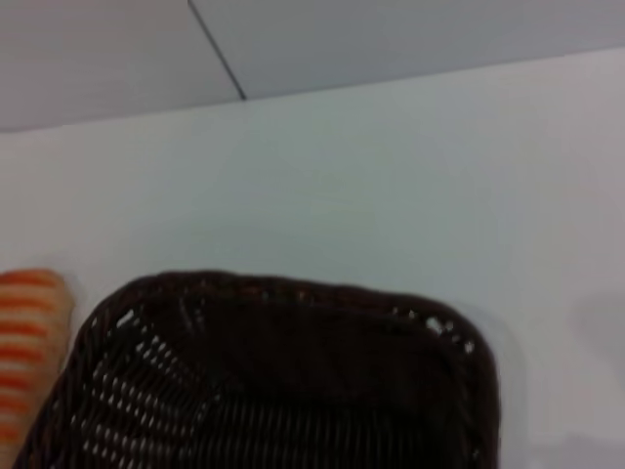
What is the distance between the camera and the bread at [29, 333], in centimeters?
About 37.0 centimeters.
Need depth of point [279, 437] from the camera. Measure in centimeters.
About 32.1 centimeters.
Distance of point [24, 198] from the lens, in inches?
About 19.0 inches.
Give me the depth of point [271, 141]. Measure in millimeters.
About 439 millimeters.
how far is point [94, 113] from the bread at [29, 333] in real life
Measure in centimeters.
About 21.1 centimeters.
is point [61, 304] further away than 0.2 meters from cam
Yes.
